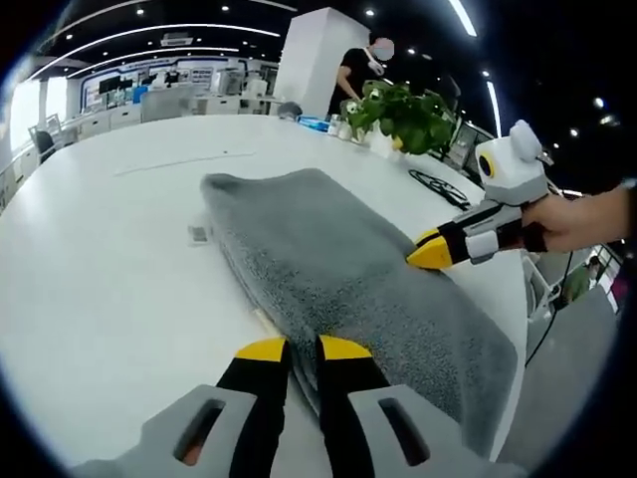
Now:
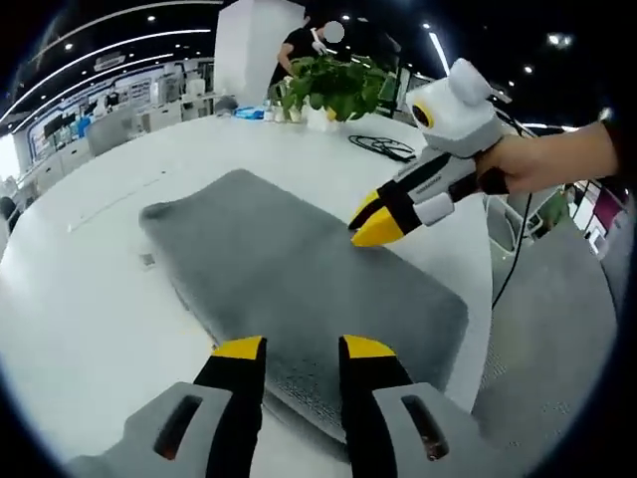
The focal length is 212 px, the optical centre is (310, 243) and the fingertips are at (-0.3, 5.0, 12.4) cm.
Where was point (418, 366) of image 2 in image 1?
[464, 405]
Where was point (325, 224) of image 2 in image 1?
[396, 237]
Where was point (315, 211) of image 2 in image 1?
[386, 224]
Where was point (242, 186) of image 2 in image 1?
[316, 184]
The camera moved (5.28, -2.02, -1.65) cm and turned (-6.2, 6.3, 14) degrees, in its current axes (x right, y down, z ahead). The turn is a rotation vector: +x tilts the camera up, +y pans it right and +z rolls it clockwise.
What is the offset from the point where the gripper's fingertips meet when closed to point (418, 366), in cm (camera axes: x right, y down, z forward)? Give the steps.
Match in image 1: (464, 405)
Lens distortion: too large to triangulate
Estimated depth ≈ 12.6 cm
Right of the camera ≈ 8.3 cm
Down from the camera ≈ 9.4 cm
Offset = (right, down, depth) − fingertips = (8.3, 9.4, 12.6) − (-0.3, 5.0, 12.4) = (8.6, 4.4, 0.2) cm
Is that point where the fingertips would close? no
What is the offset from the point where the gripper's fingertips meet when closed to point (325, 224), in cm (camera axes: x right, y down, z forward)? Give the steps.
Match in image 1: (396, 237)
Lens distortion: too large to triangulate
Estimated depth ≈ 23.6 cm
Right of the camera = (x − centre x) × depth ÷ focal length = (325 − 310) × 23.6 ÷ 212 = 1.7 cm
Down from the camera = (y − centre y) × depth ÷ focal length = (224 − 243) × 23.6 ÷ 212 = -2.1 cm
Offset = (right, down, depth) − fingertips = (1.7, -2.1, 23.6) − (-0.3, 5.0, 12.4) = (2.0, -7.1, 11.2) cm
Is that point where the fingertips would close? no
